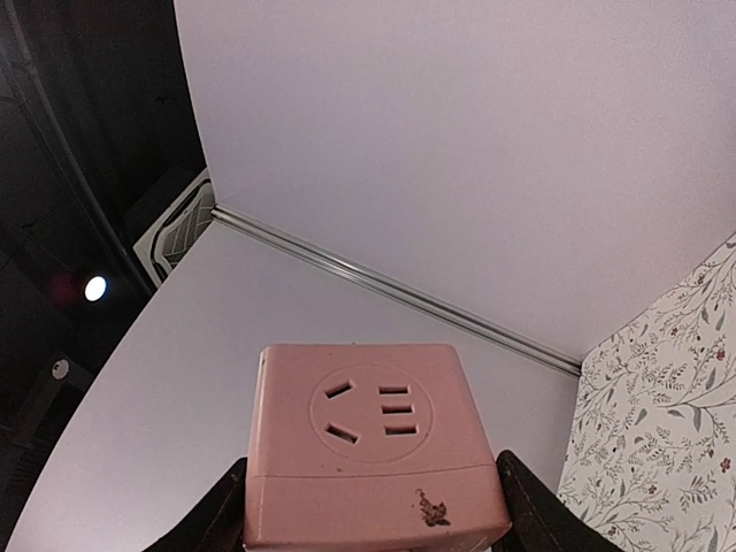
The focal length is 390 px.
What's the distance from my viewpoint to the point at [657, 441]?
The point at [657, 441] sits about 42 cm away.
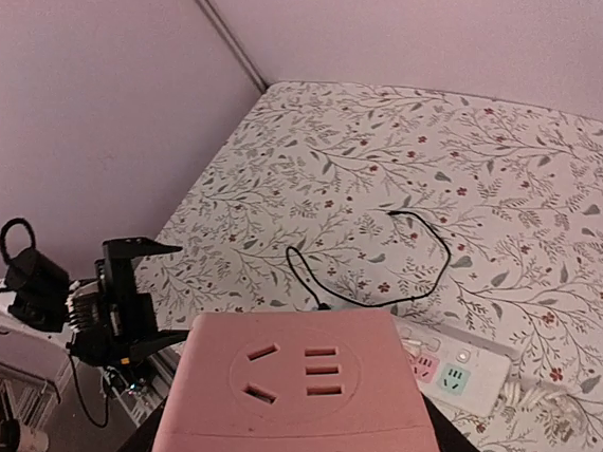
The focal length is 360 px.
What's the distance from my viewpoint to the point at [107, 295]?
The point at [107, 295] sits about 36 cm away.
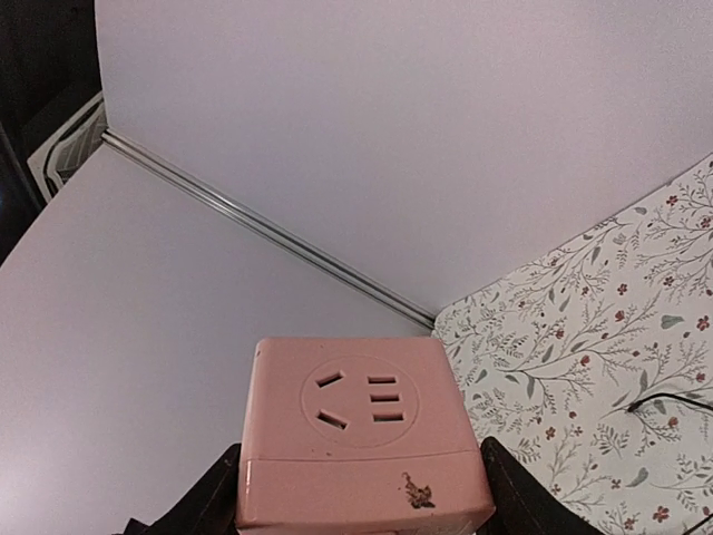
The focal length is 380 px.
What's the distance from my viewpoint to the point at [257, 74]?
The point at [257, 74] sits about 53 cm away.
